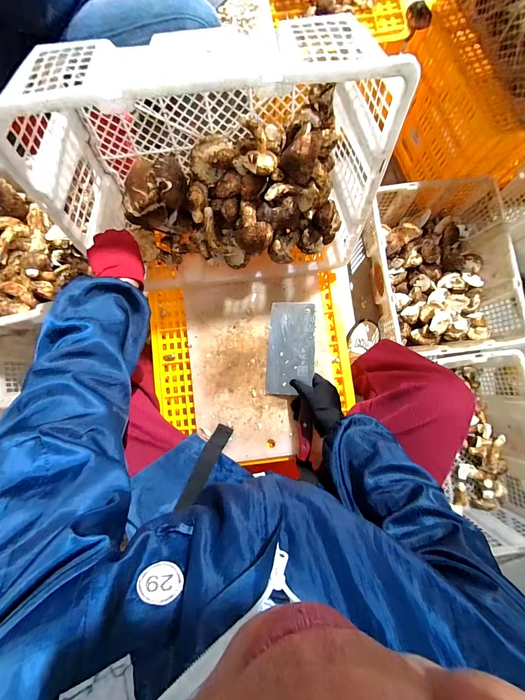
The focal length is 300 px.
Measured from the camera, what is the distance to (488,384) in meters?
0.86

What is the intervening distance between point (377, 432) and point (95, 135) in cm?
65.4

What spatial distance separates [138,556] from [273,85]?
449mm

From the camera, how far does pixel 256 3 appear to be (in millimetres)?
689

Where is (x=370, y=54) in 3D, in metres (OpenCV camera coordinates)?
(0.114, -0.314, 0.316)

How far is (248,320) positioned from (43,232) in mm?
506

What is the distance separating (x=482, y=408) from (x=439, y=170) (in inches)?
27.08

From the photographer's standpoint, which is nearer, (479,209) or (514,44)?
(514,44)

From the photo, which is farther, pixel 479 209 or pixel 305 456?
pixel 479 209

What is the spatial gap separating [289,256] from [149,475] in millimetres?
453

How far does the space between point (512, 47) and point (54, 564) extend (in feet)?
3.58

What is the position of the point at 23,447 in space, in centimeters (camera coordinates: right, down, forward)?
(-20.7, 8.4, 25.7)

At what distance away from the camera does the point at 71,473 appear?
0.25 m

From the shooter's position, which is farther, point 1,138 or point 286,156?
point 286,156

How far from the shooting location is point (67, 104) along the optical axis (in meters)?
0.30

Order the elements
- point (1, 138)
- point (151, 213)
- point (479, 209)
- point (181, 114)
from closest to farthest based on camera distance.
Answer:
point (1, 138) < point (181, 114) < point (151, 213) < point (479, 209)

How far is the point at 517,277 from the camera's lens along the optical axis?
75.7cm

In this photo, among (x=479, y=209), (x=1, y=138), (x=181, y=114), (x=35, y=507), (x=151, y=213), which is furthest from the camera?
(x=479, y=209)

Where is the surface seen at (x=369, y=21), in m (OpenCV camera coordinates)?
(0.254, -0.780, 0.707)

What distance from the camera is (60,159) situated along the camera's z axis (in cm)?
41.7

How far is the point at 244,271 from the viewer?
61.8 centimetres

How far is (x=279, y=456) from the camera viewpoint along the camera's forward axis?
0.59 metres

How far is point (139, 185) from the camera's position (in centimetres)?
49.9
